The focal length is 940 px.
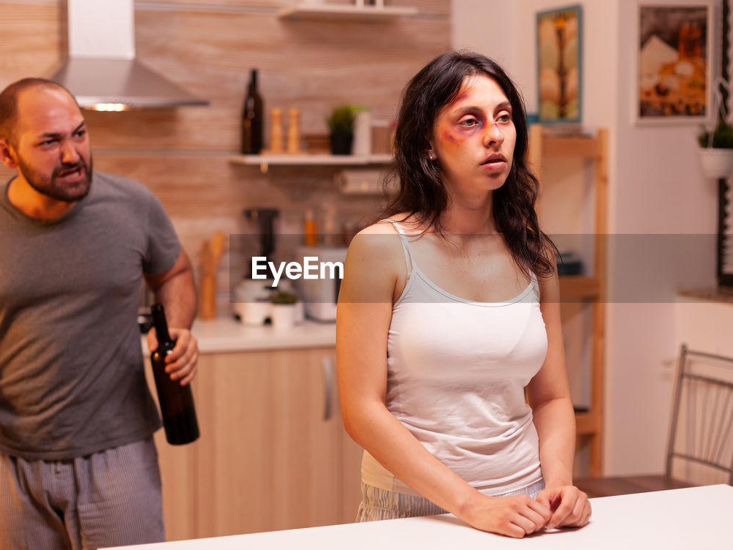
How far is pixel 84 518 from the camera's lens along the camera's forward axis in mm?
1854

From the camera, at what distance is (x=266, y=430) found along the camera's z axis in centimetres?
302

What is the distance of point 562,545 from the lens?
1196 millimetres

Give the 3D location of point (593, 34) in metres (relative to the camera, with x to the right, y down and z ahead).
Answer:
(0.80, -0.85, 3.31)

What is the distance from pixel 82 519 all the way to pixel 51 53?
1943 mm

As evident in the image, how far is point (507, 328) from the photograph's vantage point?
1.38 meters

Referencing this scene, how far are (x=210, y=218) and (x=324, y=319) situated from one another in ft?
1.92

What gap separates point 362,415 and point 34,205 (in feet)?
2.93

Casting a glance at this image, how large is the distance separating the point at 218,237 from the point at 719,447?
6.19ft

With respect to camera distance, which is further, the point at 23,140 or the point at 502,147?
the point at 23,140

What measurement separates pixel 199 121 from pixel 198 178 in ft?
0.68

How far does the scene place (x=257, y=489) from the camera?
9.94 ft

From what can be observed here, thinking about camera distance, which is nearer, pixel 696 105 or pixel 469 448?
pixel 469 448

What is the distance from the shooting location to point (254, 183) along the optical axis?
3489mm

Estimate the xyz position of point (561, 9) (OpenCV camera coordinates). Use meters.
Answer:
(0.72, -0.97, 3.44)

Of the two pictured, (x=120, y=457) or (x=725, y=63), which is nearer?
(x=120, y=457)

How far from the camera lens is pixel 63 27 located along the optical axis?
3.25 m

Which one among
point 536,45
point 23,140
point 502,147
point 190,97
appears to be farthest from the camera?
point 536,45

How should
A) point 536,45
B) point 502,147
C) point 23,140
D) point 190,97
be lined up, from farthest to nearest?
1. point 536,45
2. point 190,97
3. point 23,140
4. point 502,147

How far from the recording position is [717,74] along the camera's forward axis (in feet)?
10.9

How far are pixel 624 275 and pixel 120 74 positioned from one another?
183 centimetres

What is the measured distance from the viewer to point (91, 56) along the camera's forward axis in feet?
9.96

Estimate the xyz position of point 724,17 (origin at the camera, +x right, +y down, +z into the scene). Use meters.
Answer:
(1.27, -0.91, 3.32)
